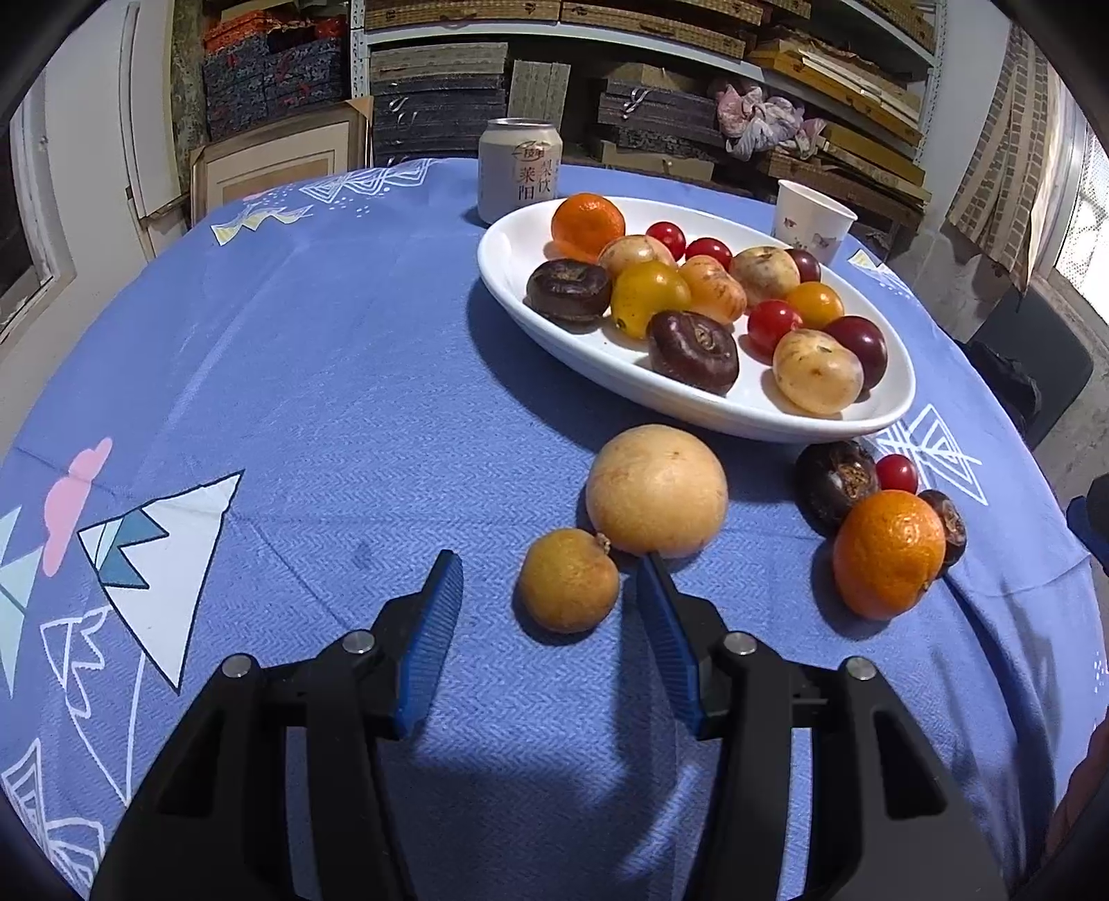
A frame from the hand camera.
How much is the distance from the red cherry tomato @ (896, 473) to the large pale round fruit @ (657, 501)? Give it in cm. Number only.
12.9
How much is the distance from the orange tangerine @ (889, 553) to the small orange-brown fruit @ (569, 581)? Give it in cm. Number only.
10.4
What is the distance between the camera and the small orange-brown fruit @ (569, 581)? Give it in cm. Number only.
10.4
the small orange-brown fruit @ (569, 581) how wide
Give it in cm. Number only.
2.7
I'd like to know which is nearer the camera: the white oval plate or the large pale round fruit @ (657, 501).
large pale round fruit
